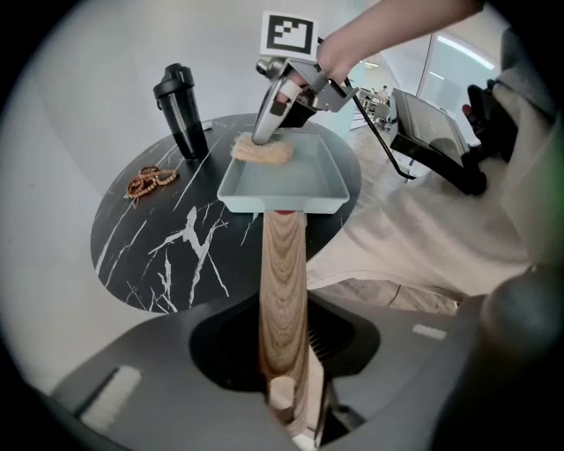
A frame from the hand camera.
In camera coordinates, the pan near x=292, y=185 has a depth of 8.1 inches.
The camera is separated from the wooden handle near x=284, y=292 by 3.2 inches.
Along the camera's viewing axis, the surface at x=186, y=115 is 7.9 inches out.
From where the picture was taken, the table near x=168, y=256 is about 5.4 inches away.
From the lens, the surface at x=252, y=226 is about 6.6 inches away.
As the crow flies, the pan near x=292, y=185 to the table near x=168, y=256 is 8.0 inches.
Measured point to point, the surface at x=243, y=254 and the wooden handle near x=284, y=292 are 3.1 inches apart.
